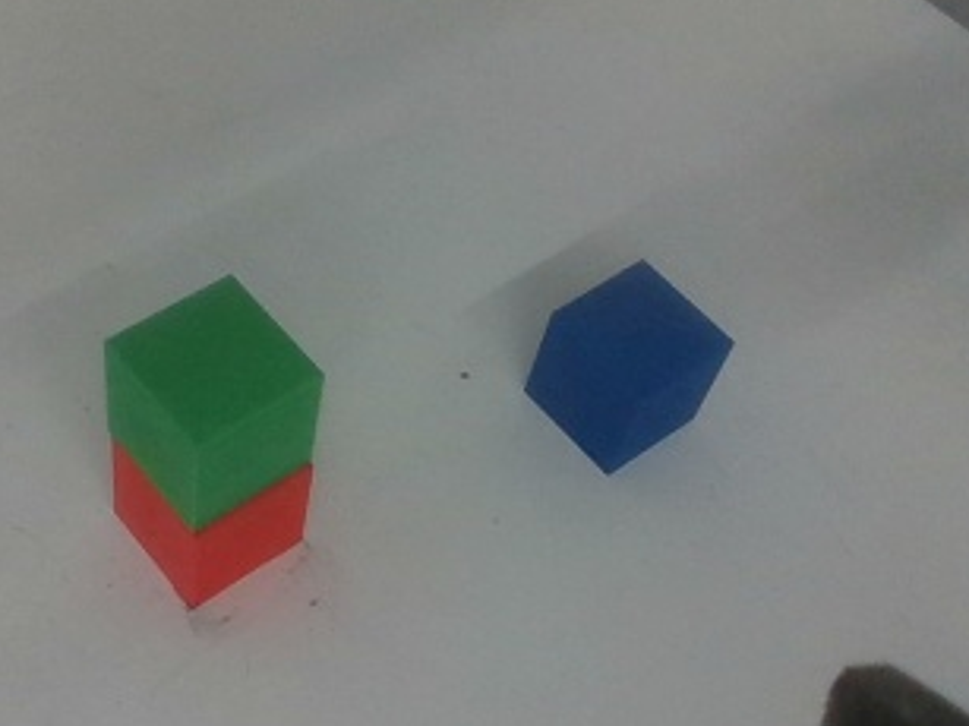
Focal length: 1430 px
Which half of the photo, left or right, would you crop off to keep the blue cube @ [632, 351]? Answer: left
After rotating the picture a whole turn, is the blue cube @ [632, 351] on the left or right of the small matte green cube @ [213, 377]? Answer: right
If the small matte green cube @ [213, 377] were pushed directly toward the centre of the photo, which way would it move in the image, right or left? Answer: right
